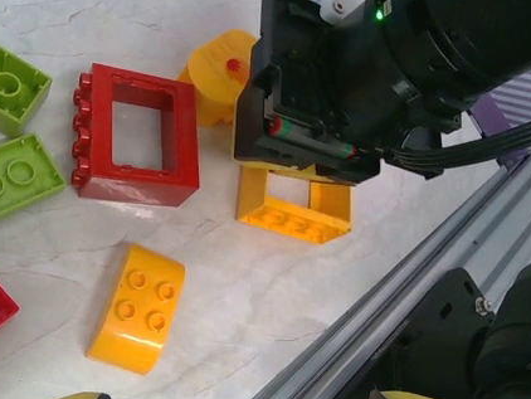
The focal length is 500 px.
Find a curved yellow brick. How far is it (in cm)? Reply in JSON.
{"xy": [139, 307], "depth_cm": 24.1}
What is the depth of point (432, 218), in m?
0.395
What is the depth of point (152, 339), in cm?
24.0
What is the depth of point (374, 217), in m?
0.364
